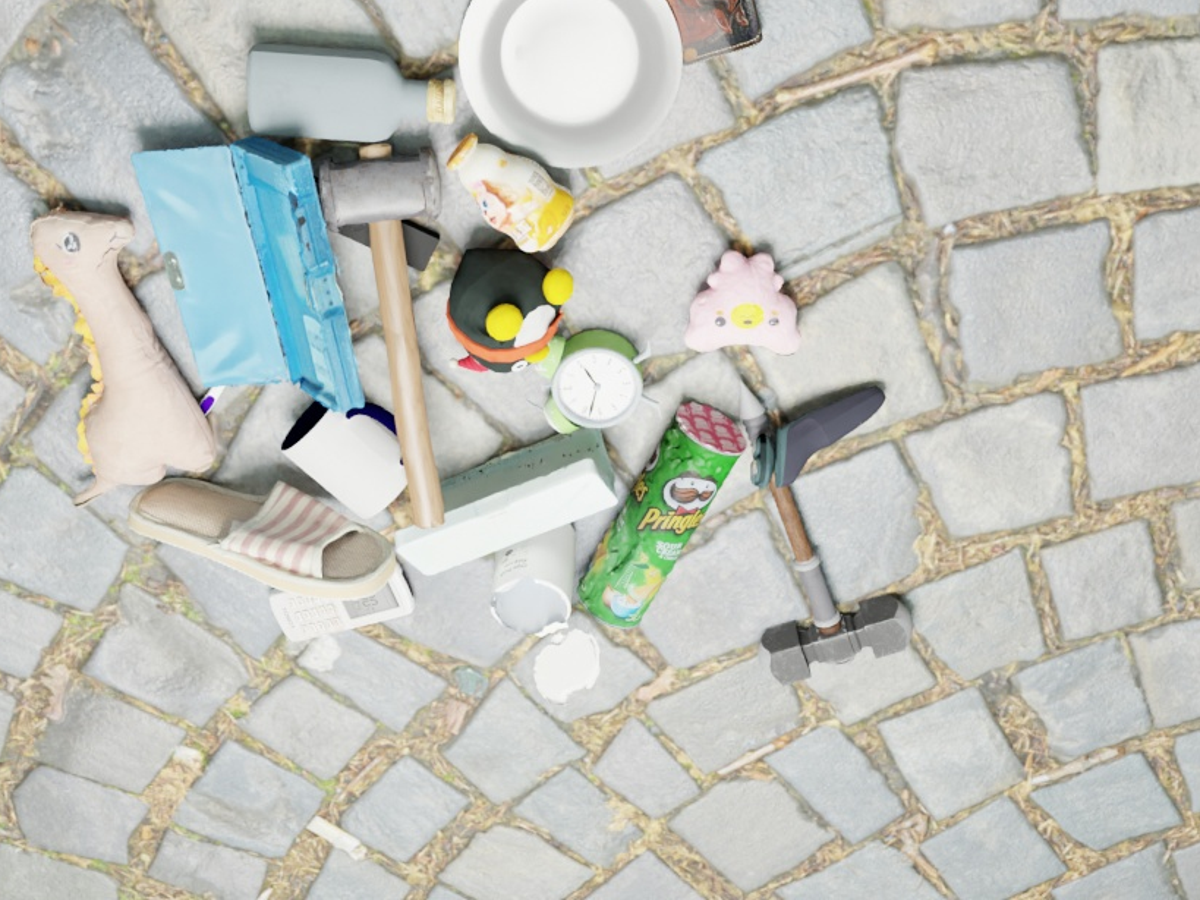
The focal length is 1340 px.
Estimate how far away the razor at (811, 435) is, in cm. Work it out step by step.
Edge pixels: (756, 485), (877, 383)
Real size across the line of sight ≈ 14.1 cm
Apparent size = √((877 − 756)² + (485 − 383)²) = 158 px
Depth = focal length × real size ÷ apparent size = 1340 × 14.1 ÷ 158 = 119.6 cm
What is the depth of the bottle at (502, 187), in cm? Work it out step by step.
Edge pixels: (455, 147), (564, 233)
Real size across the line of sight ≈ 11.4 cm
Apparent size = √((564 − 455)² + (233 − 147)²) = 139 px
Depth = focal length × real size ÷ apparent size = 1340 × 11.4 ÷ 139 = 109.9 cm
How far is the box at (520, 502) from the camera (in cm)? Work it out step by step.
Edge pixels: (395, 543), (610, 461)
Real size across the line of sight ≈ 21.0 cm
Apparent size = √((610 − 395)² + (543 − 461)²) = 230 px
Depth = focal length × real size ÷ apparent size = 1340 × 21.0 ÷ 230 = 122.3 cm
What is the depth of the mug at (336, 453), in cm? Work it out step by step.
Edge pixels: (305, 409), (403, 492)
Real size across the line of sight ≈ 11.4 cm
Apparent size = √((403 − 305)² + (492 − 409)²) = 128 px
Depth = focal length × real size ÷ apparent size = 1340 × 11.4 ÷ 128 = 119.3 cm
